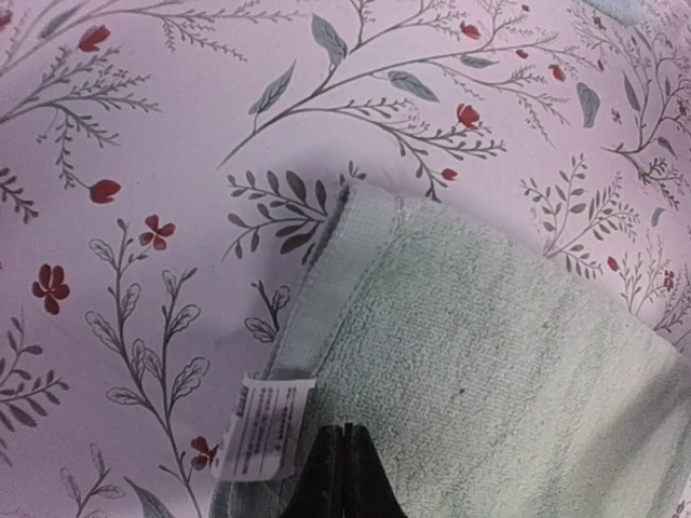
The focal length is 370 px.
Q1. i need the depth for the surface at (x=50, y=256)
Measure in cm.
A1. ~10.2 centimeters

Q2. How do the surface at (x=404, y=300) and the surface at (x=497, y=48) compare, which is closer to the camera?
A2. the surface at (x=404, y=300)

Q3. What's the length of the vector from the surface at (x=497, y=48) to the surface at (x=500, y=366)? Measure in cm.
A3. ~14.7 centimeters

Q4. farther from camera: the surface at (x=500, y=366) than the surface at (x=267, y=19)? Answer yes or no.
A4. no

